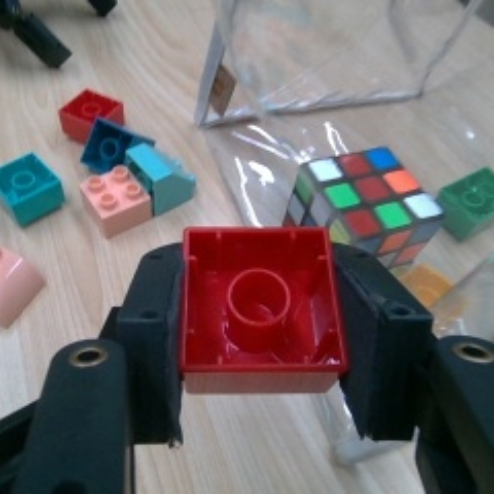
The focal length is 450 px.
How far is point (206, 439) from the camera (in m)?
0.204
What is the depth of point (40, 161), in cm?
26.6
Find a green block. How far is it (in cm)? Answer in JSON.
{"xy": [476, 198], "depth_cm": 28.6}
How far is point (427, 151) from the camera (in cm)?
34.3
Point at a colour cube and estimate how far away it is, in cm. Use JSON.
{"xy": [359, 196], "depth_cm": 22.5}
